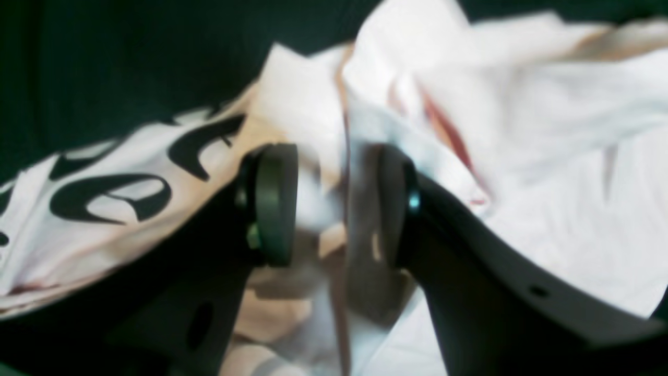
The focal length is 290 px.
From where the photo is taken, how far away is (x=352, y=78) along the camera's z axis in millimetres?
106

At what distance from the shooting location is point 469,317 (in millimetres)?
64

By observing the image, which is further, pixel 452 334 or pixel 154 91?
pixel 154 91

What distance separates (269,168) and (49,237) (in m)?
0.172

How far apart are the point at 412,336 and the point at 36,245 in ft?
0.752

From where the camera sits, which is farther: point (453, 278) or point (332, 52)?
point (332, 52)

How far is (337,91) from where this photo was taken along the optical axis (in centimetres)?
12.2

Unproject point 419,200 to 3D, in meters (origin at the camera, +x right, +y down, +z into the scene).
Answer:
(0.024, 0.003, 0.079)

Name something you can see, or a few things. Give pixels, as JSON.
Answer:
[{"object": "T-shirt", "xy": [548, 157]}]

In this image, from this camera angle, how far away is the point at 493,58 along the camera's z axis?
123 millimetres

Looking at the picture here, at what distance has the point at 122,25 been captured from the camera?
12.7cm

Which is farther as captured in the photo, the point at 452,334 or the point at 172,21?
the point at 172,21

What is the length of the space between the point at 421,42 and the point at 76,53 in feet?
0.518

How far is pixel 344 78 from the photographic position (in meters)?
0.106

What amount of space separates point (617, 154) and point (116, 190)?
25.3cm

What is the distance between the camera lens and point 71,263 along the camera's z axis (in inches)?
6.54

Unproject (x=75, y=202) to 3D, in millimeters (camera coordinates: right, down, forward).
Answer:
(-144, 8, 158)

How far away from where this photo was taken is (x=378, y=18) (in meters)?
0.116
